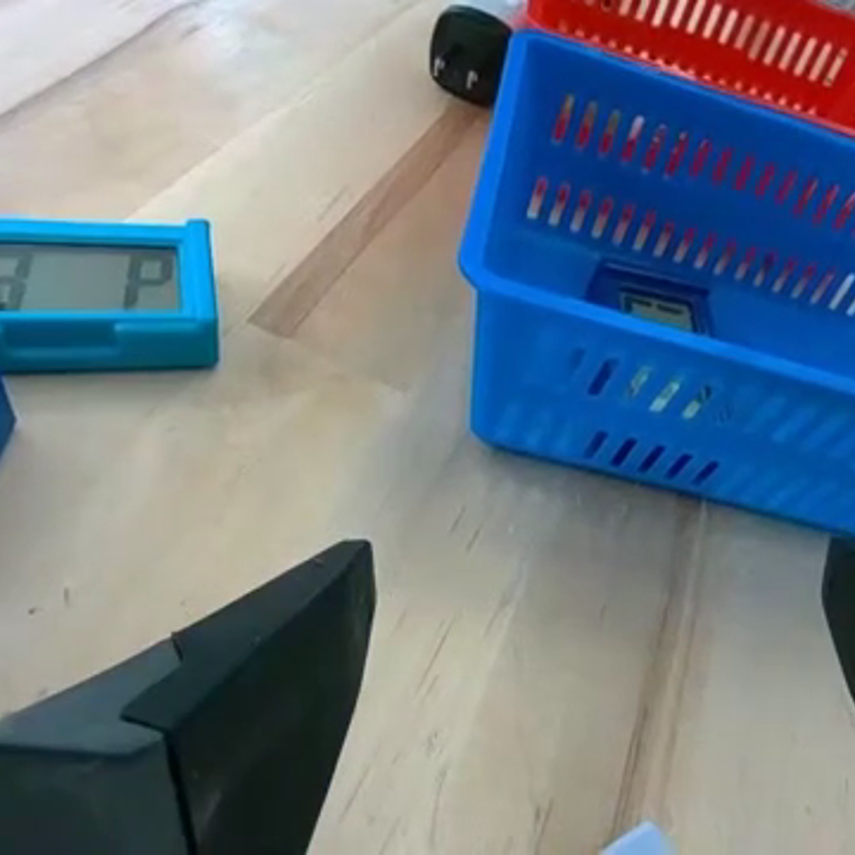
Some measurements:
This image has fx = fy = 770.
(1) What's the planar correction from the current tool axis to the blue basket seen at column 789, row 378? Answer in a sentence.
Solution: Slide 3.9 centimeters to the right and 1.5 centimeters up.
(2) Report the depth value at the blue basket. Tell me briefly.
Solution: 14.8 centimeters from the camera.
